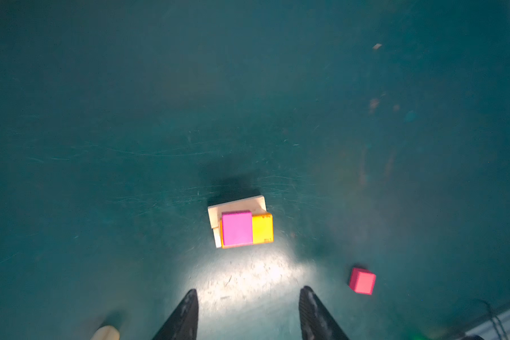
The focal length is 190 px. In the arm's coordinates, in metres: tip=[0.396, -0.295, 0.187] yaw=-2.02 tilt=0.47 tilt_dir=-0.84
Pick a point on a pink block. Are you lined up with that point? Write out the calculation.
Pink block: at (236, 221)
Spot straight below the gripper: (227, 236)
Error right in the image ~ 0.009 m
Error up in the image ~ 0.013 m
Image right, in the arm's axes = (cos(yaw), sin(yaw)) = (cos(-2.02), sin(-2.02)) = (-0.434, -0.901)
Image up, in the arm's axes = (-sin(yaw), cos(yaw)) = (0.901, -0.434)
Move = error right * image right + error up * image up = 0.009 * (-0.434, -0.901) + 0.013 * (0.901, -0.434) = (0.008, -0.014) m
Goal = tip + move = (0.396, -0.295) + (0.008, -0.014) = (0.404, -0.309) m
Distance to move = sqrt(0.008**2 + (-0.014)**2) = 0.016 m
Lined up (within 0.02 m)? 0.016 < 0.02, so yes
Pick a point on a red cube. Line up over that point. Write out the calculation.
Red cube: at (362, 278)
Spot straight below the gripper: (227, 236)
Error right in the image ~ 0.218 m
Error up in the image ~ -0.091 m
Image right, in the arm's axes = (cos(yaw), sin(yaw)) = (cos(-2.02), sin(-2.02)) = (-0.434, -0.901)
Image up, in the arm's axes = (-sin(yaw), cos(yaw)) = (0.901, -0.434)
Move = error right * image right + error up * image up = 0.218 * (-0.434, -0.901) + (-0.091) * (0.901, -0.434) = (-0.177, -0.157) m
Goal = tip + move = (0.396, -0.295) + (-0.177, -0.157) = (0.219, -0.452) m
Distance to move = sqrt((-0.177)**2 + (-0.157)**2) = 0.237 m
Lined up to begin with (within 0.02 m)? 0.237 >= 0.02, so no
